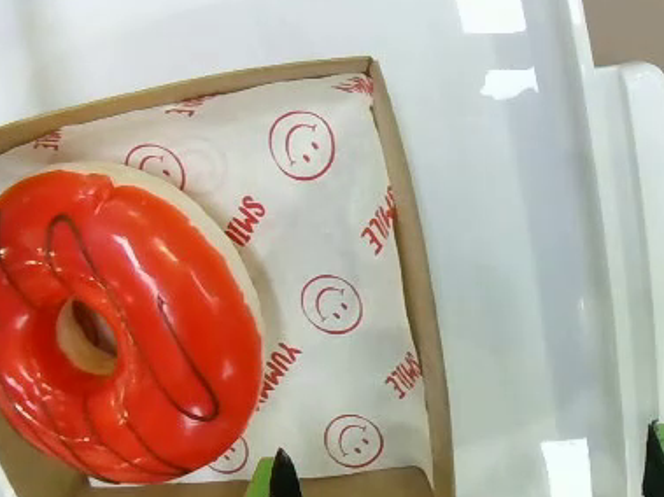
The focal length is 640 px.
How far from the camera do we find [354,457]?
0.191m

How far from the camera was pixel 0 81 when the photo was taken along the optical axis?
0.160 m

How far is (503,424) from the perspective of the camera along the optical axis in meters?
0.187

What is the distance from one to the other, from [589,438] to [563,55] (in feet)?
0.390

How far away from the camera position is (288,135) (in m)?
0.163

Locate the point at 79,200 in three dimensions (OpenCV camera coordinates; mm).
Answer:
(-64, -12, 152)

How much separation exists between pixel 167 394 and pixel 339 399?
52 millimetres

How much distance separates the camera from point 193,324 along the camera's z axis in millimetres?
155

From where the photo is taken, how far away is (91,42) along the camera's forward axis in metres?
0.154

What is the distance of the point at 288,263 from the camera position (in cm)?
17.3

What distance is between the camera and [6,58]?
0.157 m

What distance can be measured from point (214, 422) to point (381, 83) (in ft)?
0.320

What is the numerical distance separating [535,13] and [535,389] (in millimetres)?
110

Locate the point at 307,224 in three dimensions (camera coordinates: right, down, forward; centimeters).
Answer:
(-0.7, -0.6, 17.0)

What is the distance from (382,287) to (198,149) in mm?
62

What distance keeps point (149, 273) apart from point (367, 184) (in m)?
0.060

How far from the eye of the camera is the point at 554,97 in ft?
0.521

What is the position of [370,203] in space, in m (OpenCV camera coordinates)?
(0.010, -0.012, 0.167)
